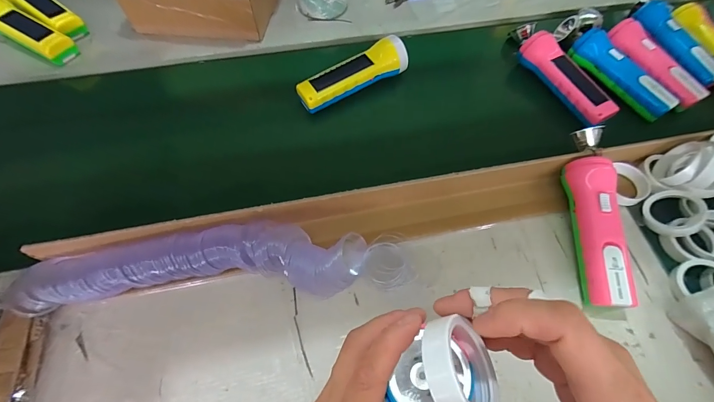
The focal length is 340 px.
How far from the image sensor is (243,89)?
23.21 inches

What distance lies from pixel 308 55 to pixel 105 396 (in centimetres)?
52.3

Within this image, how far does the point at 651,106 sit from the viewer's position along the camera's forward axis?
46.7 centimetres

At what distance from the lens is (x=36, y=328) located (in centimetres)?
32.3

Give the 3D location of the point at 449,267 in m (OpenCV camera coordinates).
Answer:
(0.101, 0.073, 0.371)

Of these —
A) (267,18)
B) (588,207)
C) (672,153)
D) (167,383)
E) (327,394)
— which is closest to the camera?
(327,394)

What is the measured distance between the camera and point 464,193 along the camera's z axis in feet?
1.251

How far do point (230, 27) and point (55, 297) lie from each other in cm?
42.3

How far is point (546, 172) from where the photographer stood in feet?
1.273

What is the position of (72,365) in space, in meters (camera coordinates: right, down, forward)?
(-0.268, 0.155, 0.323)

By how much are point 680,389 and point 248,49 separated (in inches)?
27.03

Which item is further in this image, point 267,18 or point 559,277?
point 267,18

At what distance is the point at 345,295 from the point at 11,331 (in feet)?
1.016

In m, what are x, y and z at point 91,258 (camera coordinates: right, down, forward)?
(-0.256, 0.055, 0.331)

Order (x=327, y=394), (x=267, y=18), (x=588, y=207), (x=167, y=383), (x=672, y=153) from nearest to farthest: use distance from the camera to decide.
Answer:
(x=327, y=394)
(x=167, y=383)
(x=588, y=207)
(x=672, y=153)
(x=267, y=18)

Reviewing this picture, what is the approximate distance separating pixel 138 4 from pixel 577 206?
666 millimetres

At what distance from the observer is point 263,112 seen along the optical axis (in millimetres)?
621

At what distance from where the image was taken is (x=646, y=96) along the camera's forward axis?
0.468 meters

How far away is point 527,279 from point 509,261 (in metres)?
0.026

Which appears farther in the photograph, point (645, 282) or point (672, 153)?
point (672, 153)

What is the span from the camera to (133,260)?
331 millimetres

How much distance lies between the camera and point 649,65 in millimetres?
494
